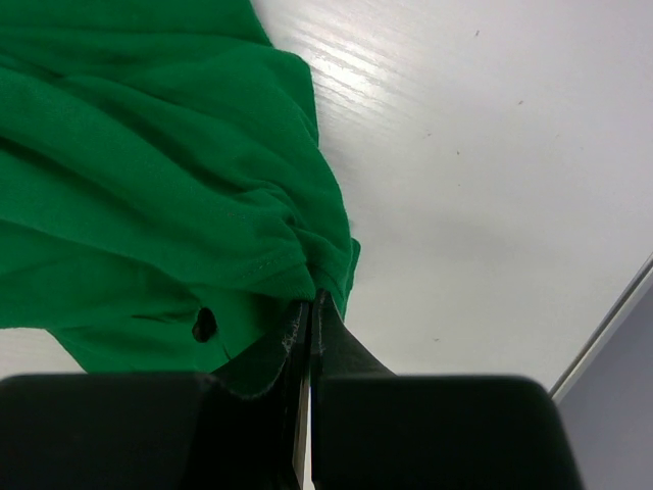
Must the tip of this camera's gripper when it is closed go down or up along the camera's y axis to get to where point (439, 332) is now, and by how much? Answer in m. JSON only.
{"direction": "down", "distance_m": 0.034}

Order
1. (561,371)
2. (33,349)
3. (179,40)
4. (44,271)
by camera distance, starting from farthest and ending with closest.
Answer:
(561,371) → (33,349) → (44,271) → (179,40)

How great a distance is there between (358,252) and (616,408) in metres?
0.241

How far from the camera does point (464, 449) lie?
1.19 inches

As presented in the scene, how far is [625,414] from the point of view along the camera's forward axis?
0.290 meters

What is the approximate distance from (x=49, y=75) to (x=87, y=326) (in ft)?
0.391

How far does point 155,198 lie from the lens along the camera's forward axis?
0.524ft

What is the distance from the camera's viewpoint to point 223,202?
0.524 ft

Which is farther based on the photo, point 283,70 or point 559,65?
point 559,65

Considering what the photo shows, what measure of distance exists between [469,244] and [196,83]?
163 mm

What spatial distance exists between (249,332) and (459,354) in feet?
0.523

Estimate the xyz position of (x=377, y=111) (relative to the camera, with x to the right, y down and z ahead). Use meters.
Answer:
(0.023, -0.064, 0.191)

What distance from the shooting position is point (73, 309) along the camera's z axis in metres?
0.195

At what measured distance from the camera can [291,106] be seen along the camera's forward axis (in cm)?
16.2

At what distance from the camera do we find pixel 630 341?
0.941ft

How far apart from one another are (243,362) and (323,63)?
143 millimetres

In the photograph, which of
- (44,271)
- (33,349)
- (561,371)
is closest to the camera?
(44,271)

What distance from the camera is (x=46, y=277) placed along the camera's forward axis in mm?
188

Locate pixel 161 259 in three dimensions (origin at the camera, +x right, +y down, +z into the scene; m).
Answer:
(-0.070, 0.005, 0.168)

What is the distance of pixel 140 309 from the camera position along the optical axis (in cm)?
20.3

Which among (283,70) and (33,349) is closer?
(283,70)

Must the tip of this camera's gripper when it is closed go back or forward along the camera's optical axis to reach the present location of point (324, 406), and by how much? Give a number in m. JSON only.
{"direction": "back", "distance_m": 0.117}

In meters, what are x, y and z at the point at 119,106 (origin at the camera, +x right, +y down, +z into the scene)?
(-0.083, -0.056, 0.159)

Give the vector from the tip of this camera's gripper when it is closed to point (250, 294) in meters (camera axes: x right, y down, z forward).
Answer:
(-0.026, 0.000, 0.015)

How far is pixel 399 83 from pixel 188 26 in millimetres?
94

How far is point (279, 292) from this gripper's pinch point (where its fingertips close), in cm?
1.6
